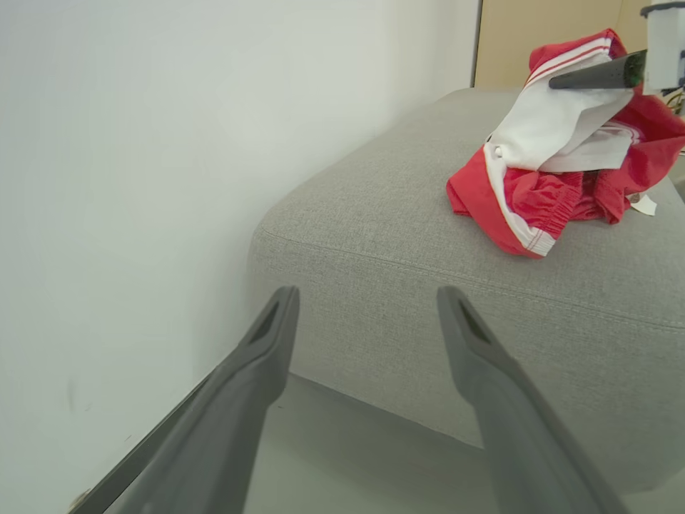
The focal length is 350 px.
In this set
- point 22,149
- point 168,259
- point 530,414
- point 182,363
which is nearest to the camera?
point 530,414

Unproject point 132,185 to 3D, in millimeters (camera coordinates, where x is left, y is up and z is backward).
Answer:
(240, 82, -409)

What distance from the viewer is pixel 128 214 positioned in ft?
1.356

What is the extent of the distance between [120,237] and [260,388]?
413 millimetres

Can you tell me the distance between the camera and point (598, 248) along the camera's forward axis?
284 millimetres

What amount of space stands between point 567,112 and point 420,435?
463 mm

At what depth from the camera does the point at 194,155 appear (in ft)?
1.518

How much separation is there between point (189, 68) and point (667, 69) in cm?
47.8

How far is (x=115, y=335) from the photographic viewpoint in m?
0.438

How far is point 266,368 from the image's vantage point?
0.079 metres

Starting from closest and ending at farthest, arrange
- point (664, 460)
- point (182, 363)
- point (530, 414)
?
point (530, 414)
point (664, 460)
point (182, 363)

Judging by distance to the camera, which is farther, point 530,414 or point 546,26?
point 546,26

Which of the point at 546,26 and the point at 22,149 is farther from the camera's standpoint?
the point at 546,26

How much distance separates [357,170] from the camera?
0.483 m

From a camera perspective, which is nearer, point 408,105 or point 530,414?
point 530,414

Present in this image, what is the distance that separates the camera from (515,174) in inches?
12.42

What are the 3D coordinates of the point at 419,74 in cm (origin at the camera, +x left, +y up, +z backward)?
(-22.7, 54.1, -98.2)

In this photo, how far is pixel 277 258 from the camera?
411 millimetres

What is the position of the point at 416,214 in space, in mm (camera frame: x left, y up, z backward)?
(-80, 46, -364)

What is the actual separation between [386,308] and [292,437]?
1.016 feet

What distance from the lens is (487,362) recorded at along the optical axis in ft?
0.223

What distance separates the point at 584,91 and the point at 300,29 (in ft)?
1.498

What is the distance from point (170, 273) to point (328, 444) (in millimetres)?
331
